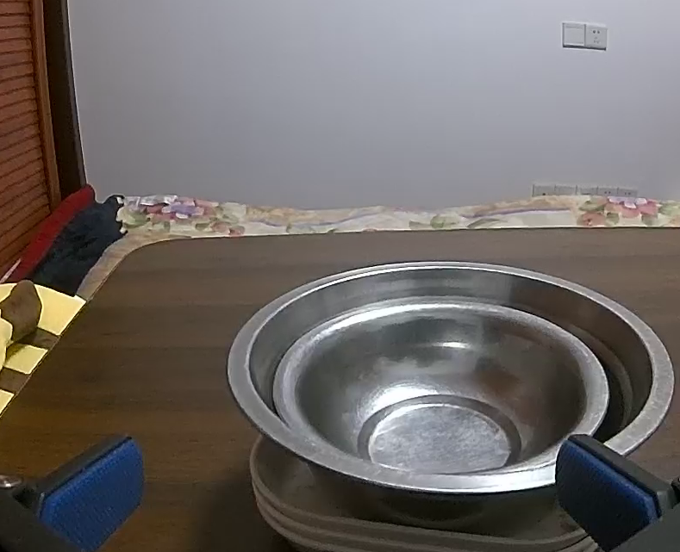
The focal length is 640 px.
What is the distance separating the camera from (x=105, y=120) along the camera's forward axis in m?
2.262

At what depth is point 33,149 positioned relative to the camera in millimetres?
1201

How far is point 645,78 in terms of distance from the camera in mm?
2103

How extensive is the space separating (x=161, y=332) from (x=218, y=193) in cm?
196.9

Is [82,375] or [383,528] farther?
[82,375]

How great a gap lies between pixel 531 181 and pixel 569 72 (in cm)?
43.0

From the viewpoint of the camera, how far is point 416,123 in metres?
2.225

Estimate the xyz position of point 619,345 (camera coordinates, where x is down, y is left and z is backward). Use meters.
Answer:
(0.030, -0.122, -0.262)

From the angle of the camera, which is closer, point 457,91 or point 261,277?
point 261,277

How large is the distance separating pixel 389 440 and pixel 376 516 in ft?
0.145

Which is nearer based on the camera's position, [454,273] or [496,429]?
[496,429]

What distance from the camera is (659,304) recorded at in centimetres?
45.1

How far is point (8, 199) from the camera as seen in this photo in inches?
43.91

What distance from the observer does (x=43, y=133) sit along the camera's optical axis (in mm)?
1235

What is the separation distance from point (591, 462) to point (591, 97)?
2.315 meters

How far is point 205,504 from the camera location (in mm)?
276

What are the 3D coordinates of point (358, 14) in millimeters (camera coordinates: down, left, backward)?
(-903, -62, -2085)

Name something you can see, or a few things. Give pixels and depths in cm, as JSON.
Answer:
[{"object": "small steel bowl", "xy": [440, 412], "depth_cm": 27.8}, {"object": "larger steel bowl", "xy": [626, 338], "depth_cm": 25.9}]
